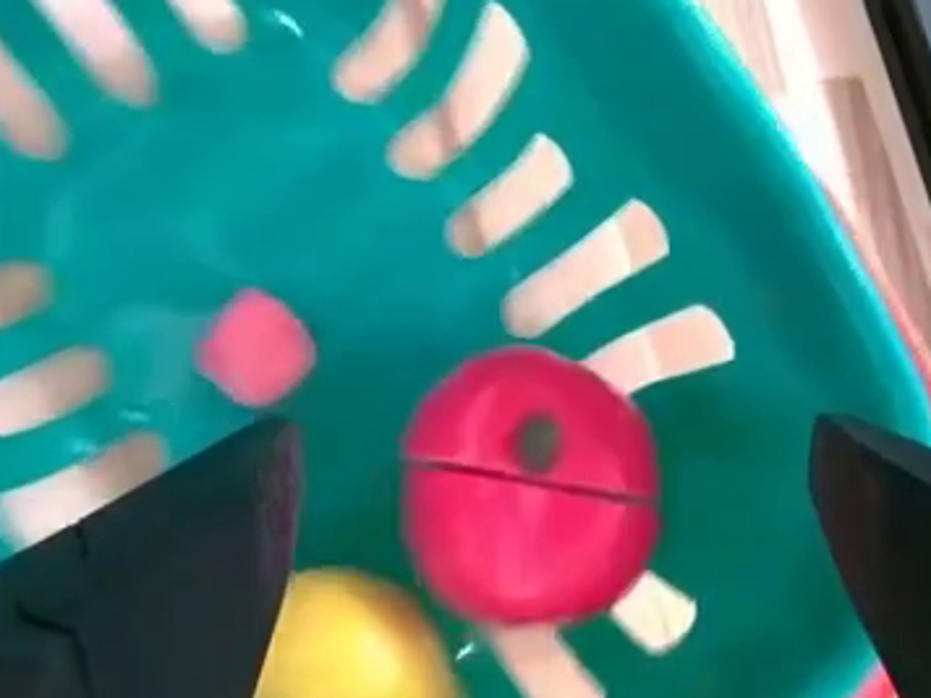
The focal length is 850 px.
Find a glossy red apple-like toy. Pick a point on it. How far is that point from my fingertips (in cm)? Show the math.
Where the fingertips would meet: pixel (584, 449), depth: about 10.9 cm
Glossy red apple-like toy: pixel (532, 450), depth: about 17.4 cm
Forward = object depth - fingertip depth = 17.4 - 10.9 = 6.5 cm
Right of the fingertips: about -0.4 cm
Down from the fingertips: about 1.1 cm
Straight-line distance = sqrt(forward^2 + right^2 + down^2) = sqrt(6.5^2 + (-0.4)^2 + 1.1^2) = 6.6 cm
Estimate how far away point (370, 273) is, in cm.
22.6
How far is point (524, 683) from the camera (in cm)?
19.6
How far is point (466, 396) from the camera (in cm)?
18.2
